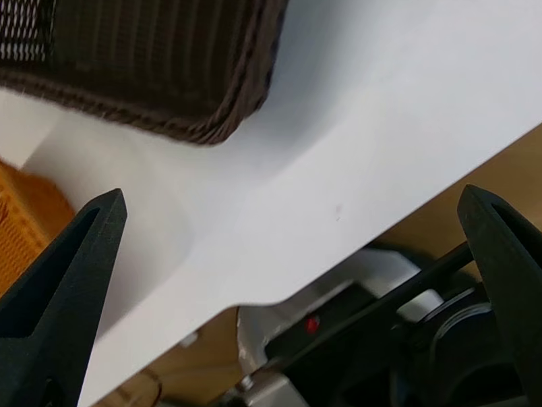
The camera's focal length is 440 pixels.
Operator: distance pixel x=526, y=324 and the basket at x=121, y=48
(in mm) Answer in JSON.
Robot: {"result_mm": 404}
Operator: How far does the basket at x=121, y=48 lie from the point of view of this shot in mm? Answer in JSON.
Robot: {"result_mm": 404}
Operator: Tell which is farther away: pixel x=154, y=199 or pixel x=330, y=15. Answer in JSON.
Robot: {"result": "pixel x=154, y=199"}
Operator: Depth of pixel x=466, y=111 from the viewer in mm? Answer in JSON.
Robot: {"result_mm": 318}
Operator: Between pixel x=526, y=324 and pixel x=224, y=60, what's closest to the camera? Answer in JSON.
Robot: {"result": "pixel x=526, y=324"}
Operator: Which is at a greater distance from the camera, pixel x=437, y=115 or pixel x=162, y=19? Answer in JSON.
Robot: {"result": "pixel x=162, y=19"}
